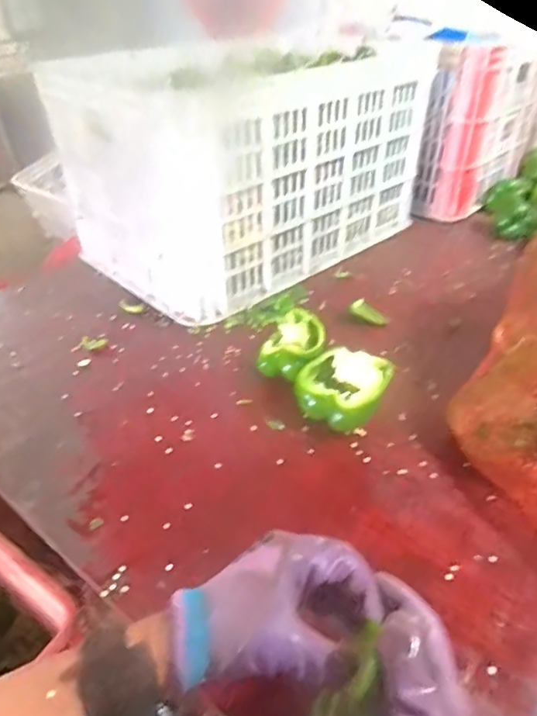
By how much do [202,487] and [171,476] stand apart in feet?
0.112

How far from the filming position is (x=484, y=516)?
45.0cm

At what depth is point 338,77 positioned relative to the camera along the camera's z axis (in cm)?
72.1

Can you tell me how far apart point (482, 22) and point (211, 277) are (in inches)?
42.66

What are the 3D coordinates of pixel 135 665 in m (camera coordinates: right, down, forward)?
(-0.068, 0.158, 0.268)

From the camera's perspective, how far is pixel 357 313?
2.252 ft

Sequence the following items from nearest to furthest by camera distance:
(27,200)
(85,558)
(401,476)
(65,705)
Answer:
(65,705), (85,558), (401,476), (27,200)

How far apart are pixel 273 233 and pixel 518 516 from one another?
46.0 centimetres

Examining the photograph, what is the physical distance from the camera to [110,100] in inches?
30.00

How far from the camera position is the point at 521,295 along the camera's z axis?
1.892ft

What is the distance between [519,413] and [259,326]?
0.330 metres

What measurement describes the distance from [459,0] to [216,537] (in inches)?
59.40

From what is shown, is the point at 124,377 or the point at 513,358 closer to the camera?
the point at 513,358

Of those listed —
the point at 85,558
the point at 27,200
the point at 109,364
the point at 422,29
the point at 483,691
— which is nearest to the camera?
the point at 483,691

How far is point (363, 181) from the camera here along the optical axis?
82.7cm

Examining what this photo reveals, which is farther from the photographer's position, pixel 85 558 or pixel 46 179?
pixel 46 179

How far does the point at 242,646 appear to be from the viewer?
10.99 inches

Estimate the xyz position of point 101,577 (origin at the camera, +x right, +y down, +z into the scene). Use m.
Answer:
(-0.134, 0.176, 0.418)

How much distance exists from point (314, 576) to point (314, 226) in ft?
1.907

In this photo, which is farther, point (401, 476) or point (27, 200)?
point (27, 200)

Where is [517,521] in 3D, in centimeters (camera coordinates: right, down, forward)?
(20.8, 13.7, 43.8)

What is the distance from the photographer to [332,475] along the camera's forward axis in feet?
1.621

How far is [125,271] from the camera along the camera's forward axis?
2.553 feet
